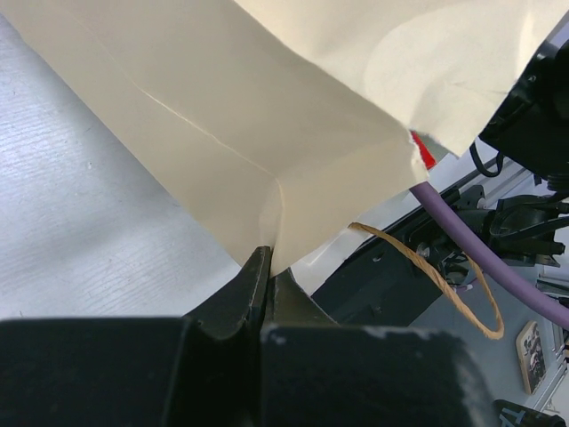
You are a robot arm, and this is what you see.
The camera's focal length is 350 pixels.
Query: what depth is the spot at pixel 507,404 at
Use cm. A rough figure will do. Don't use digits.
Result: sixty-two centimetres
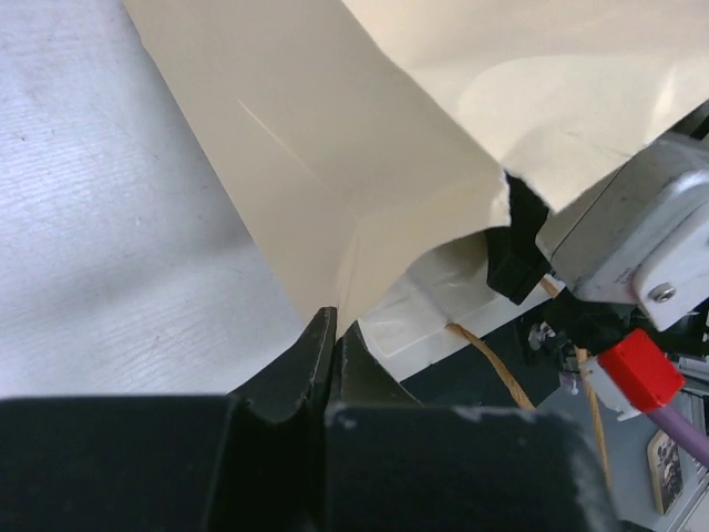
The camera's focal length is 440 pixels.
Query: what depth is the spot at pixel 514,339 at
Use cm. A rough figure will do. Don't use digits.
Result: forty-seven centimetres
